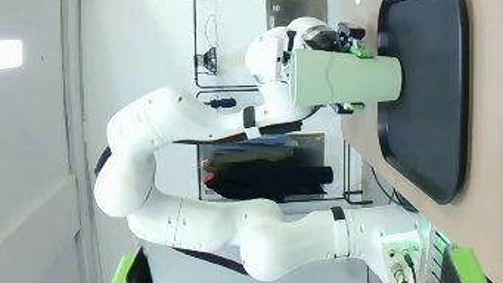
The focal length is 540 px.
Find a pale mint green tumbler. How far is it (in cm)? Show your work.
Location: (323, 77)
Endpoints: (345, 53), (345, 102)
Apparent size = 102 − 53 = 49 px
Real size ≈ 7.1 cm
Distance = focal length × real size / apparent size = 540 × 7.1 / 49 = 78.2 cm
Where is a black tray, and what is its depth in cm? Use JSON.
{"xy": [422, 21], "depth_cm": 67.2}
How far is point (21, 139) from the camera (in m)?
3.129
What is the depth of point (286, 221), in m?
1.097
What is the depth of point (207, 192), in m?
4.327
